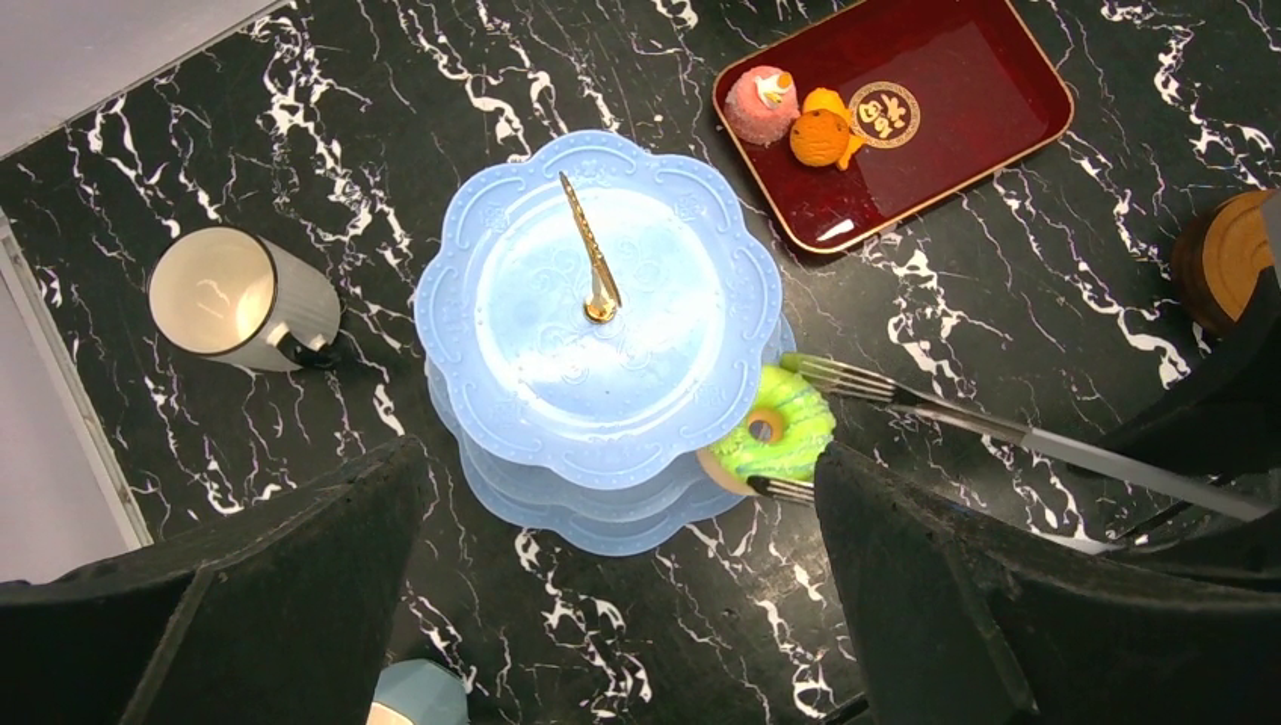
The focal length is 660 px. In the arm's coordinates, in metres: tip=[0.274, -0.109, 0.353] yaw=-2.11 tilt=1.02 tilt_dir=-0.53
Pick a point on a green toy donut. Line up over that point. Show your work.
Green toy donut: pixel (771, 446)
Where the gripper would land: (629, 454)
Offset right in the picture ≈ 0.067 m
Offset up in the picture ≈ 0.004 m
Picture right, in the arm's axes = (cos(yaw), sin(yaw)) = (cos(-2.11), sin(-2.11)) = (-0.513, -0.858)
Picture up, in the arm's axes = (-sin(yaw), cos(yaw)) = (0.858, -0.513)
Move = offset right × picture right + offset up × picture up = 0.067 × (-0.513, -0.858) + 0.004 × (0.858, -0.513) = (-0.031, -0.060) m
Goal = tip + move = (0.274, -0.109) + (-0.031, -0.060) = (0.243, -0.169) m
Distance to move = √((-0.031)² + (-0.060)²) = 0.068 m
Lined up already (within 0.02 m)? 0.068 ≥ 0.02, so no
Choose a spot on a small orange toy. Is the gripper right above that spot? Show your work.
Small orange toy: pixel (825, 142)
Where the gripper would land: (629, 454)
Offset right in the picture ≈ 0.142 m
Offset up in the picture ≈ 0.232 m
Picture right, in the arm's axes = (cos(yaw), sin(yaw)) = (cos(-2.11), sin(-2.11)) = (-0.513, -0.858)
Picture up, in the arm's axes = (-sin(yaw), cos(yaw)) = (0.858, -0.513)
Move = offset right × picture right + offset up × picture up = 0.142 × (-0.513, -0.858) + 0.232 × (0.858, -0.513) = (0.126, -0.241) m
Goal = tip + move = (0.274, -0.109) + (0.126, -0.241) = (0.400, -0.350) m
Distance to move = √(0.126² + (-0.241)²) = 0.272 m
Lined up (within 0.02 m)? 0.272 ≥ 0.02, so no
